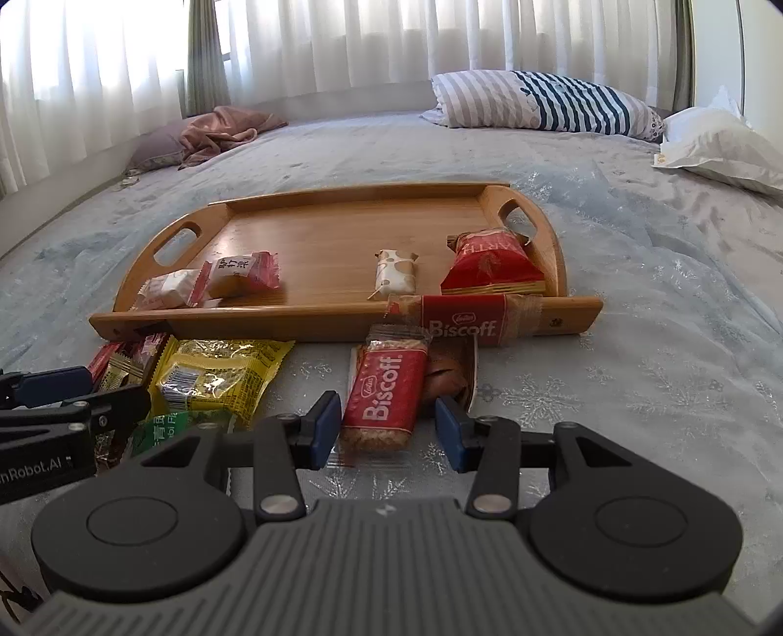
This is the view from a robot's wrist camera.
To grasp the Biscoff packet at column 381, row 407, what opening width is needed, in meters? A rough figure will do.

0.03 metres.

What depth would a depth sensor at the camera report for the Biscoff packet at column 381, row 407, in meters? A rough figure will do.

0.15 metres.

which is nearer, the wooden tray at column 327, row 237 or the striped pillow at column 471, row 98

The wooden tray.

